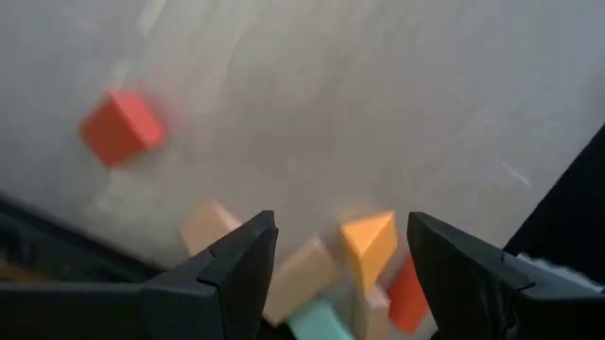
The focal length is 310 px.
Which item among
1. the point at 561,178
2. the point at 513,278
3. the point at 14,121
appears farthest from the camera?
the point at 561,178

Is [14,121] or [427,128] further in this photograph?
[427,128]

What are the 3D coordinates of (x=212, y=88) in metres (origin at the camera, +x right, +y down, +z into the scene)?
(-0.055, -0.050, 0.181)

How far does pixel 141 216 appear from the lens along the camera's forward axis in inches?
7.59

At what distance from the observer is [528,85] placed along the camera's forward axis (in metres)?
0.220

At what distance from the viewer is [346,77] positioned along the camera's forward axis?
194 mm

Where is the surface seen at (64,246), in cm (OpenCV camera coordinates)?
(-13.5, 4.2, 17.0)

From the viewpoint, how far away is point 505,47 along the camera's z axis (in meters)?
0.209

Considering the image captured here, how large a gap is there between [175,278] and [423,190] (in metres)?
0.201

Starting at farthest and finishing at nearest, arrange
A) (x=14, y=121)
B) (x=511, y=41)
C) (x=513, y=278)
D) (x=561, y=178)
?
(x=561, y=178) > (x=511, y=41) > (x=14, y=121) > (x=513, y=278)

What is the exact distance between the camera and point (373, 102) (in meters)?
0.202

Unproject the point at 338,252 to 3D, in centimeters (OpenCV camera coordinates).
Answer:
(2.5, 5.9, 22.6)

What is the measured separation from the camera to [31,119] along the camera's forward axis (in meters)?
0.168

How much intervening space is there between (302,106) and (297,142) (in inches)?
0.91

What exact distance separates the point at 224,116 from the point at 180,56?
4.1cm

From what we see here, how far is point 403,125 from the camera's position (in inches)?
8.27

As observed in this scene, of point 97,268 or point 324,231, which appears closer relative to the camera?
point 97,268

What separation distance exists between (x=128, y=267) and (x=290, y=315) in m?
0.113

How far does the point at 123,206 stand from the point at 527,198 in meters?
0.301

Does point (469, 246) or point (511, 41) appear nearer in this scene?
point (469, 246)

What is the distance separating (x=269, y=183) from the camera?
0.203 m

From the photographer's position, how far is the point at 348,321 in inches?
9.41

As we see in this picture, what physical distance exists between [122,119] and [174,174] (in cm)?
4.8
